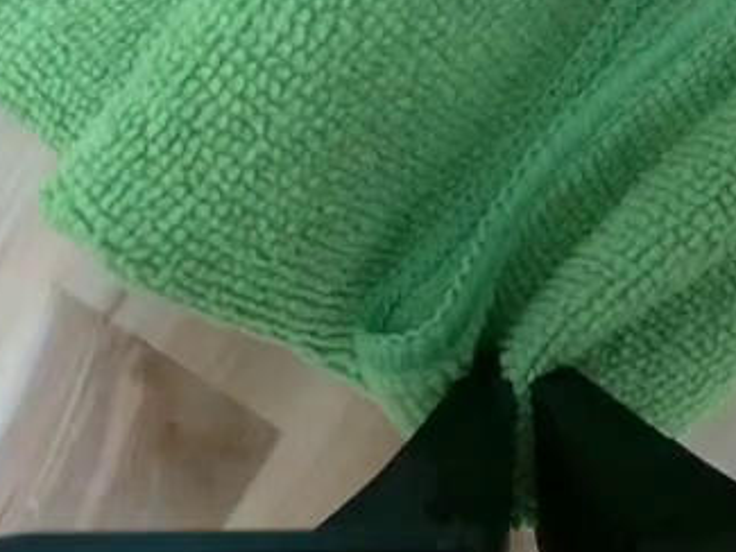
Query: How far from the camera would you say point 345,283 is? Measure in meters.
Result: Maybe 0.104 m.
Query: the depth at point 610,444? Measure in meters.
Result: Depth: 0.072 m.
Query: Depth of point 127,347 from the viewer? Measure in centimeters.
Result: 10.8 cm.
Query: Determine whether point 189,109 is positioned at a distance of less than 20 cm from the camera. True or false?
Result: True.
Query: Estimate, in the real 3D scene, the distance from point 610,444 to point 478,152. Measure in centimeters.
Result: Roughly 4.6 cm.
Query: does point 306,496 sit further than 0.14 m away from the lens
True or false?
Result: False.
